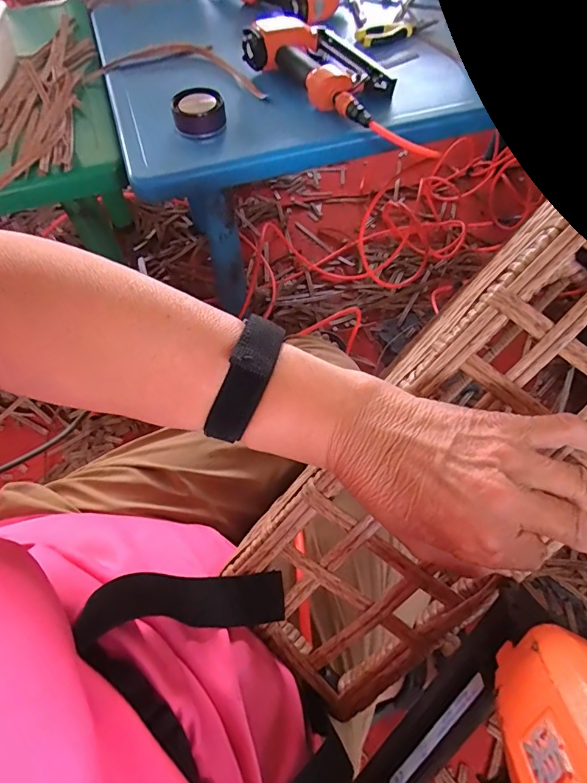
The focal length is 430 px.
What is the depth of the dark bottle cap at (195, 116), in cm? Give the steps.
Opposite edges: (172, 113), (225, 113)
Physical size across the line of sight ≈ 7.8 cm
Size in the image = 225 − 172 = 53 px
Distance = focal length × physical size ÷ size in the image = 430 × 7.8 ÷ 53 = 63.3 cm
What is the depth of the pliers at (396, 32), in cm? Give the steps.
Opposite edges: (355, 40), (437, 23)
Physical size across the line of sight ≈ 15.0 cm
Size in the image = √((437 − 355)² + (40 − 23)²) = 84 px
Distance = focal length × physical size ÷ size in the image = 430 × 15.0 ÷ 84 = 76.8 cm
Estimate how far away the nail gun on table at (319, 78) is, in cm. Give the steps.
Opposite edges: (260, 18), (391, 99)
Physical size across the line of sight ≈ 23.8 cm
Size in the image = √((391 − 260)² + (99 − 18)²) = 154 px
Distance = focal length × physical size ÷ size in the image = 430 × 23.8 ÷ 154 = 66.5 cm
